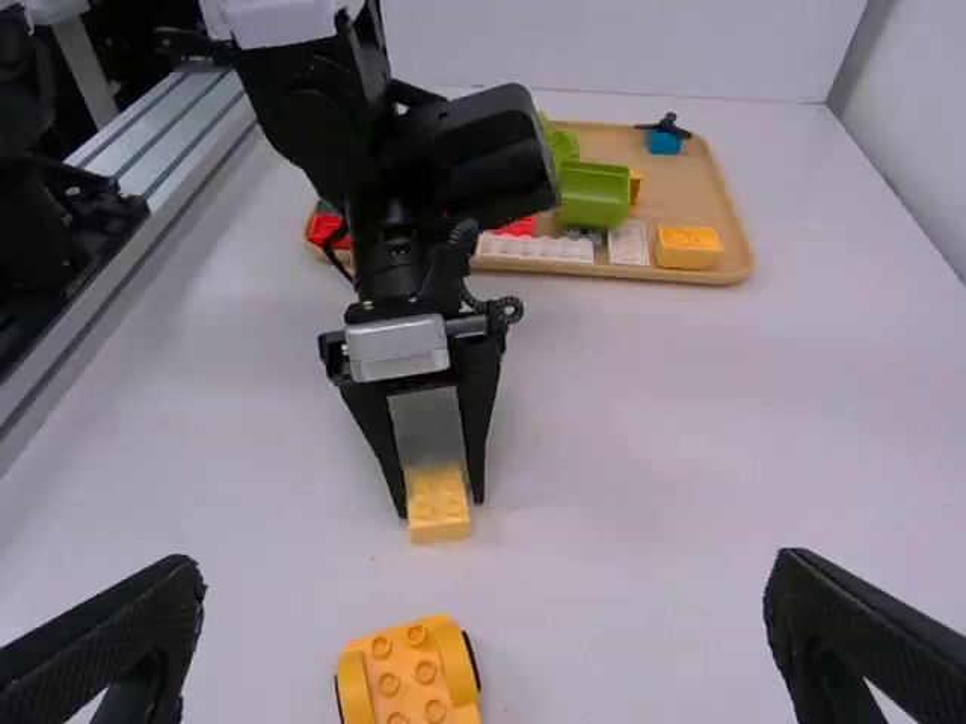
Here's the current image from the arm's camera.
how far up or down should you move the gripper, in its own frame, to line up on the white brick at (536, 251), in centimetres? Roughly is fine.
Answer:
5 down
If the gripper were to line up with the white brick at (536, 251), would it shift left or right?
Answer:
right
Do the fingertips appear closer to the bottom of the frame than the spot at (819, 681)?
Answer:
Nope.
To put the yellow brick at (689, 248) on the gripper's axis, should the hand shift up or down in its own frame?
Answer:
down
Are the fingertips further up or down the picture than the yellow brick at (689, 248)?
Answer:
Down.
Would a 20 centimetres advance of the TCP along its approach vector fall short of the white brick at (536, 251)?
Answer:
Yep.
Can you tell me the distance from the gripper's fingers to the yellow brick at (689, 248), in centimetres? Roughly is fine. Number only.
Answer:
43
